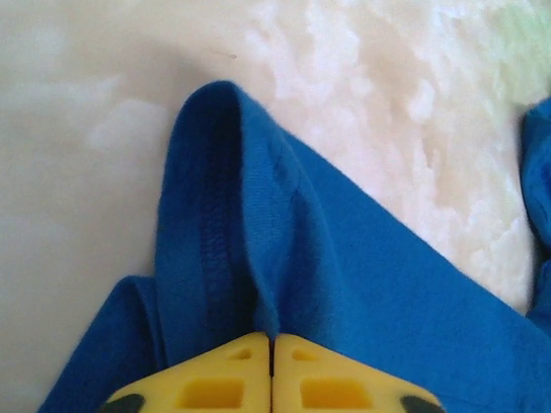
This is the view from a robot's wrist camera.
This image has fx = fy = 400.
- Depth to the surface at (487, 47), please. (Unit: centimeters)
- Roughly 22.8 centimeters from the viewpoint.
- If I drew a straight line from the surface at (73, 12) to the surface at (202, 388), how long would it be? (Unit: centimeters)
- Looks like 9.2 centimeters.
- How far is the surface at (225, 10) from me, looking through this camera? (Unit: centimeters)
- Approximately 12.4 centimeters.
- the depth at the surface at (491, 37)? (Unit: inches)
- Its depth is about 9.1 inches.
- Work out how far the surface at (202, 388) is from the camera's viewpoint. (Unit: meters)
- I'd say 0.071 meters.
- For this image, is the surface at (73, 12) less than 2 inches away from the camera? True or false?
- false
